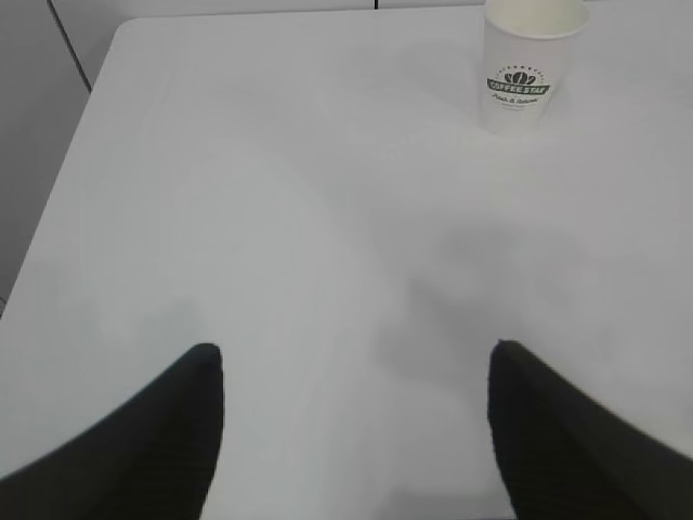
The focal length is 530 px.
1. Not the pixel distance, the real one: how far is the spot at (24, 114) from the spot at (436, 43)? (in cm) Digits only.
57.6
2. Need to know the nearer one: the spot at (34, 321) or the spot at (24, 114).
spot at (34, 321)
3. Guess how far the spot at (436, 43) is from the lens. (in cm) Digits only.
63.1
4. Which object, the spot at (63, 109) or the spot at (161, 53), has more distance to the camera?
spot at (63, 109)
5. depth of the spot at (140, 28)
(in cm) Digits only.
66.3
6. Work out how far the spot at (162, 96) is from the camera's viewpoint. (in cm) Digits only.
57.8
